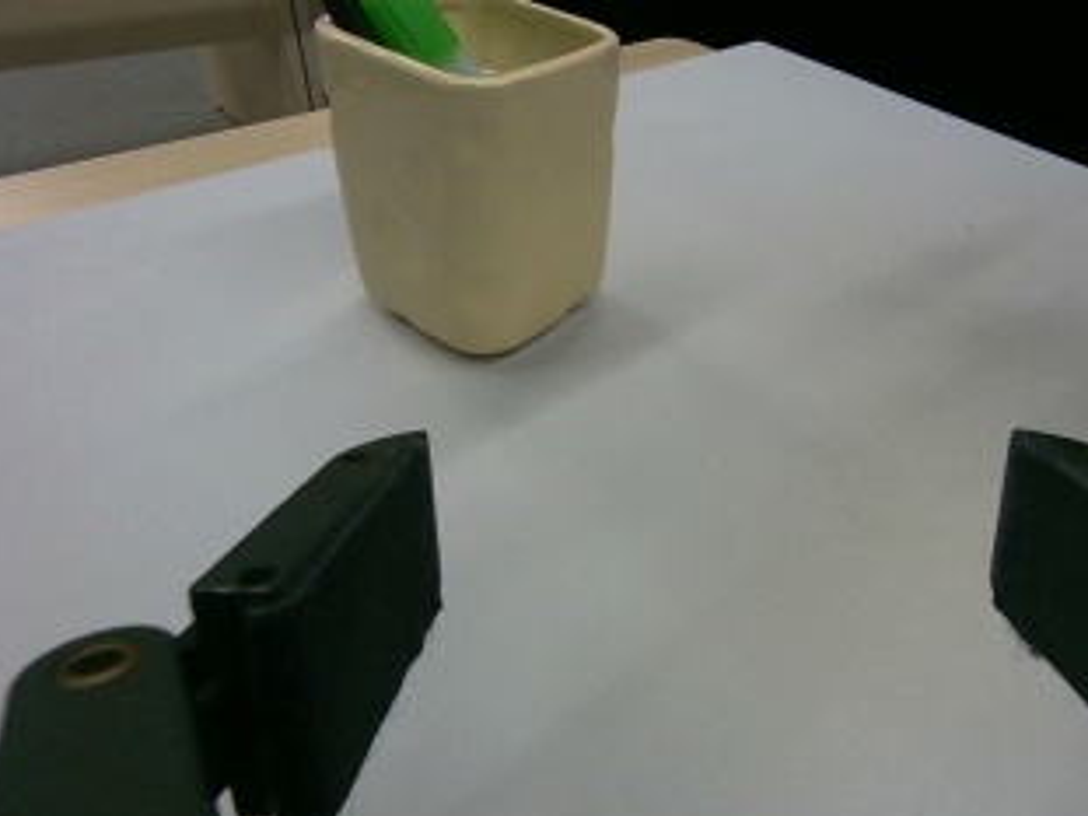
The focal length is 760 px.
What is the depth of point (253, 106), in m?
1.645
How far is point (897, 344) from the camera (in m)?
0.353
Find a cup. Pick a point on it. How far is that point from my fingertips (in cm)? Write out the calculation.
Where the fingertips would meet: pixel (722, 471), depth ~ 11.4 cm
Cup: pixel (470, 152), depth ~ 24.9 cm
Forward = object depth - fingertip depth = 24.9 - 11.4 = 13.5 cm
Right of the fingertips ~ -7.1 cm
Down from the fingertips ~ -9.6 cm
Distance = sqrt(forward**2 + right**2 + down**2) = sqrt(13.5**2 + (-7.1)**2 + (-9.6)**2) = 18.0 cm
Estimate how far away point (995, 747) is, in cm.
21.3
